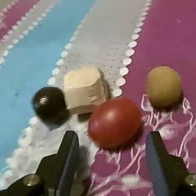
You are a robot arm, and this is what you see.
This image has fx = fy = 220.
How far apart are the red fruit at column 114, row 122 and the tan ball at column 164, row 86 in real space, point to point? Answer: 37 mm.
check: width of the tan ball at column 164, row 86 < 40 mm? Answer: Yes.
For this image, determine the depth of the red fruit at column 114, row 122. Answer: 119 mm.
